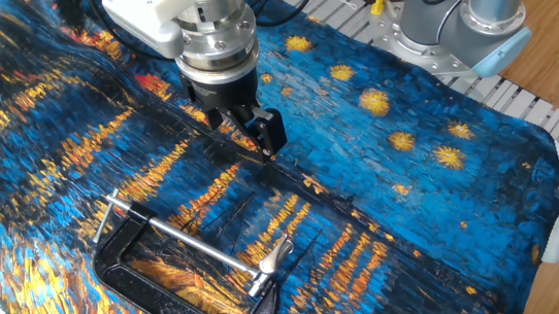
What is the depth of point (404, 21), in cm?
98.6
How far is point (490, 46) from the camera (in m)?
0.853
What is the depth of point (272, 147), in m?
0.569
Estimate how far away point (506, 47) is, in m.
0.842
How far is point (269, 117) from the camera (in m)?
0.539
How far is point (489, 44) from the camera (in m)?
0.850
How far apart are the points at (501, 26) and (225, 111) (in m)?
0.527
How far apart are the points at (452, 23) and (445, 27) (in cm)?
1.6
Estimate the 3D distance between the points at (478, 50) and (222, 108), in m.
0.519
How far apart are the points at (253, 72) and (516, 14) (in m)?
0.513
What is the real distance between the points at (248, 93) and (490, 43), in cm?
51.5
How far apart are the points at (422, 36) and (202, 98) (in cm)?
59.6
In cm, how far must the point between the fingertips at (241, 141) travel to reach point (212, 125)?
4.6
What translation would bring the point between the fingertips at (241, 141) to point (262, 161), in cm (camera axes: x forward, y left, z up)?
-2.7, -3.2, -2.8
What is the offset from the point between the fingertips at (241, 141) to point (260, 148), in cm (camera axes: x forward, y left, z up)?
-5.7, -3.4, -1.4
